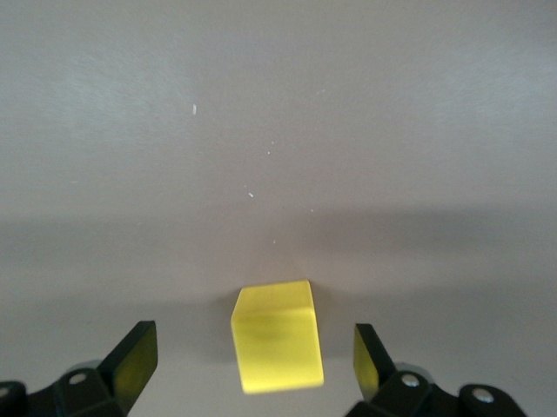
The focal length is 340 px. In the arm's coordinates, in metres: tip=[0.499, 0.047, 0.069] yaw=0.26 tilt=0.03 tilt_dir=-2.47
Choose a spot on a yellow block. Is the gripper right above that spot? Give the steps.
Yellow block: at (273, 321)
Where the gripper would land: (264, 298)
Error right in the picture ≈ 0.006 m
Error up in the picture ≈ -0.007 m
Picture right, in the arm's axes = (cos(yaw), sin(yaw)) = (cos(0.26), sin(0.26)) = (0.966, 0.257)
Picture up, in the arm's axes = (-sin(yaw), cos(yaw)) = (-0.257, 0.966)
Move = error right × picture right + error up × picture up = 0.006 × (0.966, 0.257) + (-0.007) × (-0.257, 0.966) = (0.008, -0.005) m
Goal = tip + move = (0.499, 0.047) + (0.008, -0.005) = (0.507, 0.042) m
Length of the move = √(0.008² + (-0.005)²) = 0.009 m
Lined up (within 0.02 m)? 0.009 < 0.02, so yes
